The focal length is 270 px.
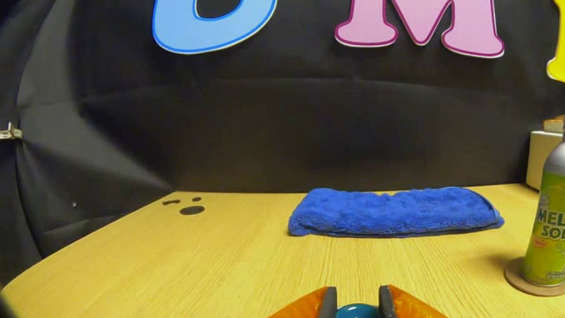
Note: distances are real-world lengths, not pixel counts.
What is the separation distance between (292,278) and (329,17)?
1.711 ft

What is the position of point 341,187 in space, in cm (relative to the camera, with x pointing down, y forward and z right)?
(7.3, 59.0, 13.1)

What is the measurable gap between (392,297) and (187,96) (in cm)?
61.4

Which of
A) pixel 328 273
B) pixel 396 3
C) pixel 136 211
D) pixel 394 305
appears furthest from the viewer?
pixel 136 211

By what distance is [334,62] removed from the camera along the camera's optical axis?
504 millimetres

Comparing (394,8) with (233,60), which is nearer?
(394,8)

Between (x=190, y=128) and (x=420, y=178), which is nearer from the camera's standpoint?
(x=420, y=178)

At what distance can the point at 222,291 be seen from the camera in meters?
0.249

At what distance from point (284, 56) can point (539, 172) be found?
0.659 metres

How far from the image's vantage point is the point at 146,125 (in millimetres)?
645

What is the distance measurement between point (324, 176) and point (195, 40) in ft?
1.531

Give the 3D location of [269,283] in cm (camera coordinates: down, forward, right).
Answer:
(14.8, 26.1, -2.3)

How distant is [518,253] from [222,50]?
0.665 m

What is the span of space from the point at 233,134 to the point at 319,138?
0.198 meters

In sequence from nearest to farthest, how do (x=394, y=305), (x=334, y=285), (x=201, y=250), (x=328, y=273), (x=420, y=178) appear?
(x=394, y=305) < (x=334, y=285) < (x=328, y=273) < (x=201, y=250) < (x=420, y=178)

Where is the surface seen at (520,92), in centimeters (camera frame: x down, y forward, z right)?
(-18.6, 41.3, 51.7)

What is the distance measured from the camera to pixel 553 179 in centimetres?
13.4

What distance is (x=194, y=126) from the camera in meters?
0.625

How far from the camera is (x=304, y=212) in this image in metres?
0.398

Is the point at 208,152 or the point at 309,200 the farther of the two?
the point at 208,152

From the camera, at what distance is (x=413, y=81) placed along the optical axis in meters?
0.478

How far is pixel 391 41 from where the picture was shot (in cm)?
45.8

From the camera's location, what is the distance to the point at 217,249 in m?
0.363
